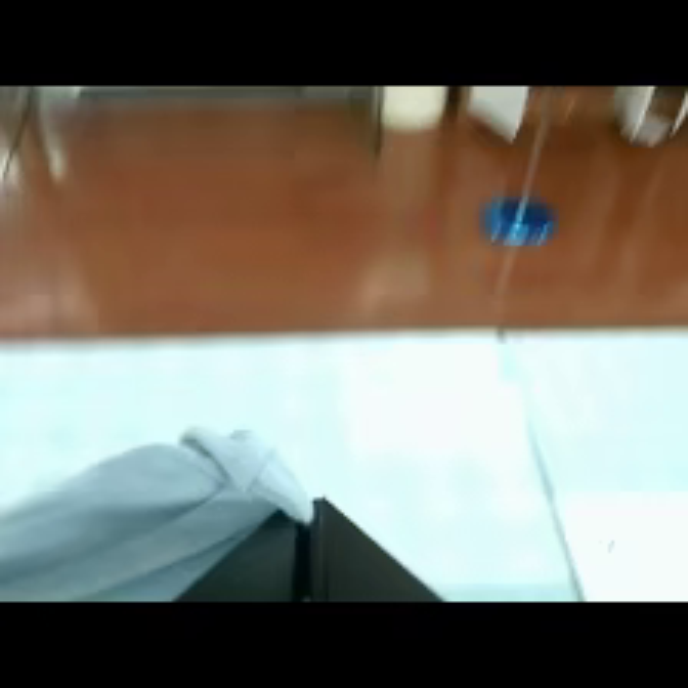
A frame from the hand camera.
closest to cam between the spot at pixel x=234, y=425 and the spot at pixel x=93, y=330?
=> spot at pixel x=234, y=425
quick check: the spot at pixel x=499, y=526 or the spot at pixel x=281, y=320 closer to cam?
=> spot at pixel x=499, y=526
Estimate how far from the lens the spot at pixel x=502, y=317 is. Measure in millimetres. Leave out the unit.
=> 985
How far away from the viewer does the spot at pixel x=118, y=446 sit? Measure in millimetres. Leave out the unit.
=> 807
